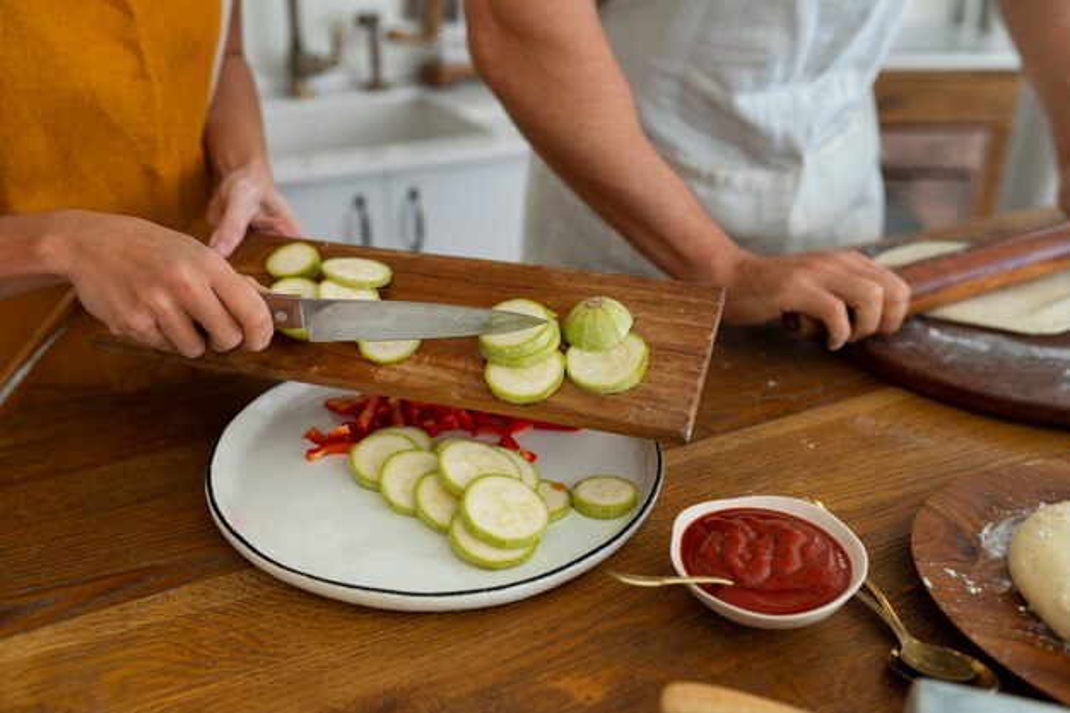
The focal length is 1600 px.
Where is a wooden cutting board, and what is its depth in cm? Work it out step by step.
Position in the image: (462, 359)
Opposite edges: (98, 339), (708, 354)
Size in pixels = √((708 - 98)² + (354 - 339)²) = 610 px
Actual size ≈ 39.7 cm
Depth = focal length × actual size / size in pixels = 1600 × 39.7 / 610 = 104.1 cm
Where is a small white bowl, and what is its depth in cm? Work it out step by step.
Position in the image: (781, 508)
Opposite edges: (672, 544), (867, 570)
Size in pixels = √((867 - 672)² + (570 - 544)²) = 197 px
Actual size ≈ 11.6 cm
Depth = focal length × actual size / size in pixels = 1600 × 11.6 / 197 = 94.2 cm
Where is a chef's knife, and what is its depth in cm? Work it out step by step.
Position in the image: (388, 320)
Opposite edges: (272, 313), (542, 324)
Size in pixels = √((542 - 272)² + (324 - 313)²) = 270 px
Actual size ≈ 17.1 cm
Depth = focal length × actual size / size in pixels = 1600 × 17.1 / 270 = 101.3 cm
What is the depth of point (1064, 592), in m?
0.89
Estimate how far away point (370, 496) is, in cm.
101.5
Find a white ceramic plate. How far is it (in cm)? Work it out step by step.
Position in the image: (380, 537)
Opposite edges: (209, 500), (636, 527)
Size in pixels = √((636 - 209)² + (527 - 500)²) = 428 px
Actual size ≈ 26.4 cm
Depth = focal length × actual size / size in pixels = 1600 × 26.4 / 428 = 98.7 cm
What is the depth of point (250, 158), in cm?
124.6
